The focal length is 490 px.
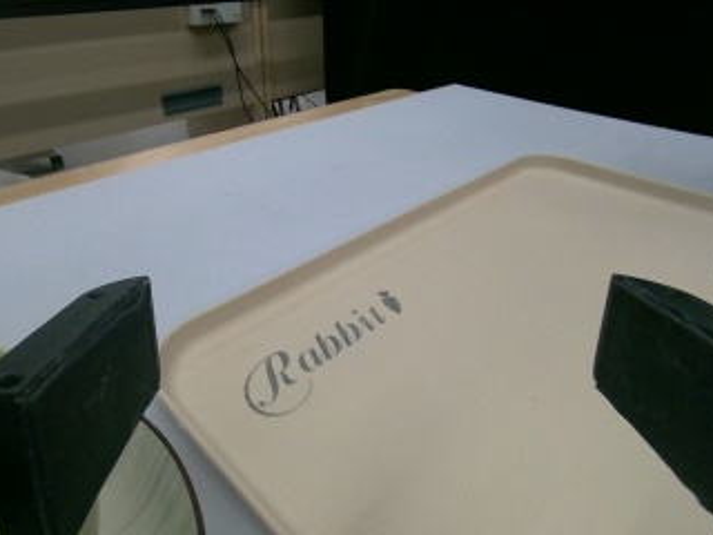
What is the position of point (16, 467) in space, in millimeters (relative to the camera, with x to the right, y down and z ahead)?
(-41, 24, 56)

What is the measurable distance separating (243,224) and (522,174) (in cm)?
23.9

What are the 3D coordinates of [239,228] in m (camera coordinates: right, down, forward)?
(-0.081, -0.027, 0.327)

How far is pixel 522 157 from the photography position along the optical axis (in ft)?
1.381

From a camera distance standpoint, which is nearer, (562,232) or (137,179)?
(562,232)

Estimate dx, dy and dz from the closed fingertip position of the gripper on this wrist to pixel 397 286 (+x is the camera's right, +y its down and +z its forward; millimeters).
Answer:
(21, 3, 160)

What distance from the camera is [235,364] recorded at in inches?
8.51

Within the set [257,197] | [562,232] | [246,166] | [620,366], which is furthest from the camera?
[246,166]

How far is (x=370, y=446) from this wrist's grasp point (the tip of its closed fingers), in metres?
0.093

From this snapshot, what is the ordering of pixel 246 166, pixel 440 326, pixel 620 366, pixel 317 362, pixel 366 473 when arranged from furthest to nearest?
pixel 246 166 > pixel 440 326 > pixel 317 362 > pixel 366 473 > pixel 620 366

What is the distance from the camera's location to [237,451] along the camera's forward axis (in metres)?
0.179

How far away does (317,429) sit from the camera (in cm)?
18.9

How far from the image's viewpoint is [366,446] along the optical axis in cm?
18.4

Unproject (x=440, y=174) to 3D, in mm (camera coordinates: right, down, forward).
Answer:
(70, -78, 415)

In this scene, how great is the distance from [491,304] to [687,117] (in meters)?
0.837

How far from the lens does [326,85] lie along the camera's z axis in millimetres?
1800

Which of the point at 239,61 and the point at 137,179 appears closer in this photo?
the point at 137,179

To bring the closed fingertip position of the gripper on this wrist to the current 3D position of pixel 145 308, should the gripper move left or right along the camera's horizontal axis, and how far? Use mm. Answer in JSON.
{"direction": "left", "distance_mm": 41}

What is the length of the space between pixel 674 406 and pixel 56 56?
1421 mm

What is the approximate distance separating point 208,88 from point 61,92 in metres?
0.431

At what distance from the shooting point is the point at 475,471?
0.178 meters

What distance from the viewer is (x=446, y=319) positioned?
251 millimetres

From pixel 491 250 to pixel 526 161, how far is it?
15.1 centimetres

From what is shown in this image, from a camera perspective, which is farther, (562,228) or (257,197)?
(257,197)

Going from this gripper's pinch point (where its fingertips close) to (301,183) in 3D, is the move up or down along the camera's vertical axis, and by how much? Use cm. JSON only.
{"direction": "up", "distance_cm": 7.6}

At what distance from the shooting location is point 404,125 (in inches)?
20.76

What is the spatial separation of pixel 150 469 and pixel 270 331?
0.100 m
